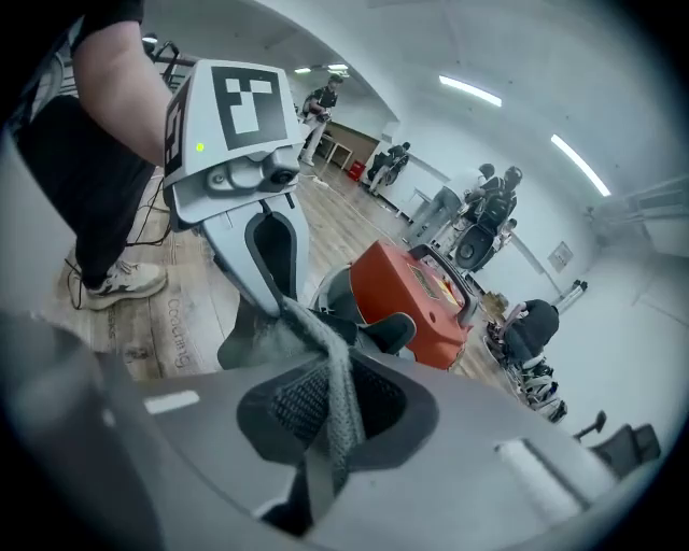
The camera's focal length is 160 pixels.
depth from camera for pixel (x=267, y=173)
Answer in inches.
4.7 in

How much distance separates the camera from the vacuum at pixel (x=415, y=296) (inches)?
6.3 in

How much distance separates the camera from pixel (x=450, y=142) (inches)?
116.2 in

What depth would a depth sensor at the camera report for pixel (x=365, y=327) (inches)?
5.9 in

